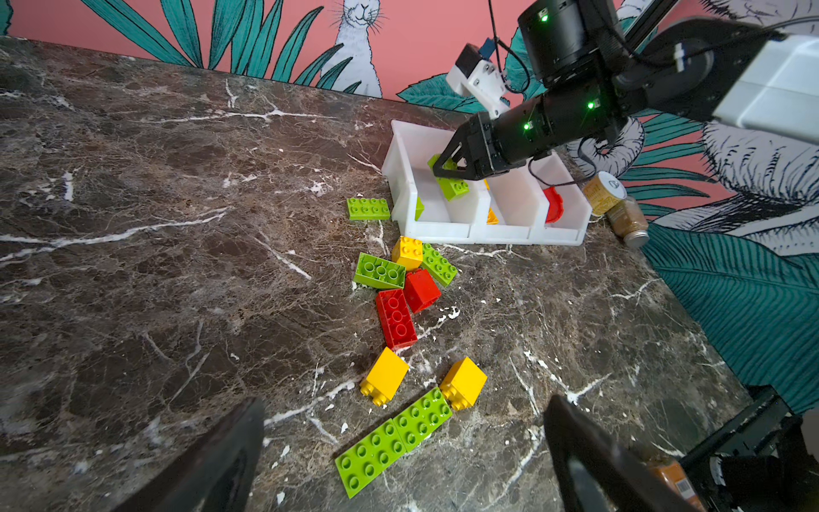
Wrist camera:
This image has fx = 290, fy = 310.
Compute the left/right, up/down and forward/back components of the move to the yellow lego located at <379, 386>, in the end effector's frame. 19 mm left, 158 mm down, 137 mm forward
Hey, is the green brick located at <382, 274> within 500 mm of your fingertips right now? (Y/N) Y
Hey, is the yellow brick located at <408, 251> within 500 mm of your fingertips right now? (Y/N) Y
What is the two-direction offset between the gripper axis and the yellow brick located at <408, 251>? 13 mm right, 87 mm down
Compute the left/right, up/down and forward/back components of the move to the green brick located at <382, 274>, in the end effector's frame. 21 mm left, 107 mm down, 253 mm forward
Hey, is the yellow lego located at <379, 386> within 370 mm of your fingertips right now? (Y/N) Y
